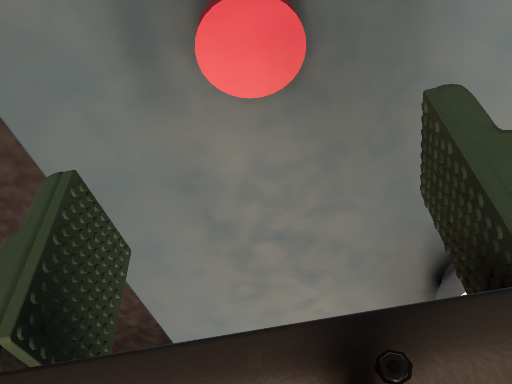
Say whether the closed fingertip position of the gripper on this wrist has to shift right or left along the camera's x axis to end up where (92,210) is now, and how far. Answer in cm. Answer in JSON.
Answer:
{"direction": "left", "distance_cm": 4.7}

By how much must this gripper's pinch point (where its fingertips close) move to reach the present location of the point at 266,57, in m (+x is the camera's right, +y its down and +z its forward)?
(0.004, -0.051, 0.047)

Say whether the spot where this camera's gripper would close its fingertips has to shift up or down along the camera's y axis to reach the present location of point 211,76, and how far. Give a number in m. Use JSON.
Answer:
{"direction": "up", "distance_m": 0.044}

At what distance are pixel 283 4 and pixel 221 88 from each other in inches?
1.67

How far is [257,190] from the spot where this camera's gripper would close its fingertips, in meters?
0.108

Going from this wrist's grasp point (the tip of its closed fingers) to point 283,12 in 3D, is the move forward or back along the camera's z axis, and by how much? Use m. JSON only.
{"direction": "forward", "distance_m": 0.035}

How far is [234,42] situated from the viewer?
17.4 cm

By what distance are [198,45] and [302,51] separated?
4.1 cm

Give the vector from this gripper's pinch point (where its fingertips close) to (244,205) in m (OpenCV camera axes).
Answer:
(-0.007, 0.011, 0.116)

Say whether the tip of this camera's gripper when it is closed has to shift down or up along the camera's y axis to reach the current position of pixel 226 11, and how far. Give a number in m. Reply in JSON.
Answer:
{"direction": "up", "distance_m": 0.064}

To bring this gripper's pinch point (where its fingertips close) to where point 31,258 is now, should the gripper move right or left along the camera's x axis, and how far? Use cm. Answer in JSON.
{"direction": "left", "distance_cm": 5.2}

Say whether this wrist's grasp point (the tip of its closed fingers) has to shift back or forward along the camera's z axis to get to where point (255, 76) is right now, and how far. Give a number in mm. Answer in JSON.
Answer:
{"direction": "forward", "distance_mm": 53}

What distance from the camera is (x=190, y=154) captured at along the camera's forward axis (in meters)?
0.221

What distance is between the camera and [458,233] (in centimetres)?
10.7

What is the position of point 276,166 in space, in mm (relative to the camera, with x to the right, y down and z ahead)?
(11, -13, 229)

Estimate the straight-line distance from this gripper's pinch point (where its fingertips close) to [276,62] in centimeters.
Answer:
7.0

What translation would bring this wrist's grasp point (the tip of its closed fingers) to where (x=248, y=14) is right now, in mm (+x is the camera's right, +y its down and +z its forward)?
(-3, -63, 35)

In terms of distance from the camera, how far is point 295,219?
0.257m

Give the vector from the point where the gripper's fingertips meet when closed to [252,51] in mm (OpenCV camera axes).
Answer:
(-2, -53, 45)

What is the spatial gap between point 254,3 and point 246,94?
1.50 inches
